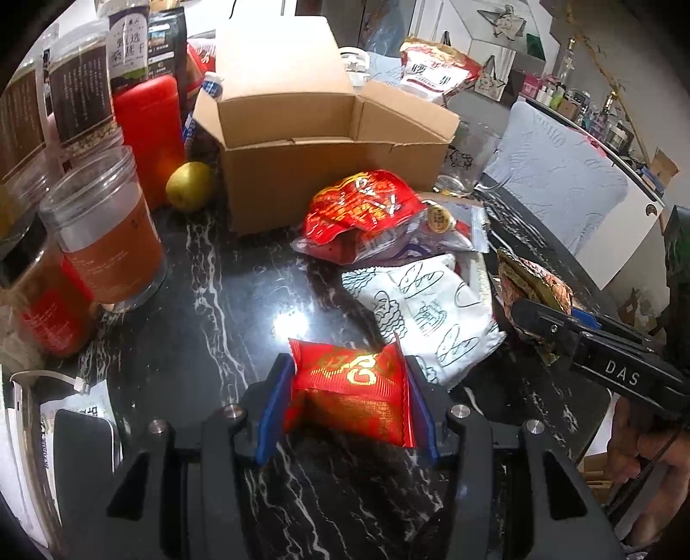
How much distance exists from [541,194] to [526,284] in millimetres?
677

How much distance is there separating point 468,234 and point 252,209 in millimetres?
178

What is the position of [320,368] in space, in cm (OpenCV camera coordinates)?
(-1.0, 3.3, 11.1)

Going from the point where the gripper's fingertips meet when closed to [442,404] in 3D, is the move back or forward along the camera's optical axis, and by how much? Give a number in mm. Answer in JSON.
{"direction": "back", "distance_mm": 50}

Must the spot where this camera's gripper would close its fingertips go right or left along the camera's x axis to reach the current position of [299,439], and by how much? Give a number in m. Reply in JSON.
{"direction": "left", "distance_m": 0.026}

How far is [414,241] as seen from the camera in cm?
21.2

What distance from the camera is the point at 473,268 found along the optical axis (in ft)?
0.762

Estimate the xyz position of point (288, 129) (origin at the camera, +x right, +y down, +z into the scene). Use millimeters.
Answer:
(-91, -268, 371)

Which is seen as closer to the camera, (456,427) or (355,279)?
(456,427)

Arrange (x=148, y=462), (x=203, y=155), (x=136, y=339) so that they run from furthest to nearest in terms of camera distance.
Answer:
(x=203, y=155)
(x=136, y=339)
(x=148, y=462)

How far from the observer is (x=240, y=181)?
18.7cm

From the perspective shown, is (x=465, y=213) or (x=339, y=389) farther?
(x=465, y=213)

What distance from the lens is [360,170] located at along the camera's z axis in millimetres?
223

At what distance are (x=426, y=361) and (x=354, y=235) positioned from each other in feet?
0.340

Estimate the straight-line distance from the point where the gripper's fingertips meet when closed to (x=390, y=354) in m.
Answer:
0.028

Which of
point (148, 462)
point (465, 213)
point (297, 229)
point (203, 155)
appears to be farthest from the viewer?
point (203, 155)

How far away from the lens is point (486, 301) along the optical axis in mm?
214

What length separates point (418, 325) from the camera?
0.522 feet

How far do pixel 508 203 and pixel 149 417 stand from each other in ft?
1.760

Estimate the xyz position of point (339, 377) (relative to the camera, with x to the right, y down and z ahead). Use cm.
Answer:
(-0.2, 3.5, 10.5)

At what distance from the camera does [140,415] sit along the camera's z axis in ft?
0.397

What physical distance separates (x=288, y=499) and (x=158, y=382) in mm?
111

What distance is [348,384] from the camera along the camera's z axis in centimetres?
10.2

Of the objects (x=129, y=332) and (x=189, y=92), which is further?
(x=189, y=92)

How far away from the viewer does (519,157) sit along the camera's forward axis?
596 mm

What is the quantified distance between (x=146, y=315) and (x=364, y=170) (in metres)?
0.226

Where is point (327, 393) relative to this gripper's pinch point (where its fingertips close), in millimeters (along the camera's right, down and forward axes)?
(-7, 7, -29)
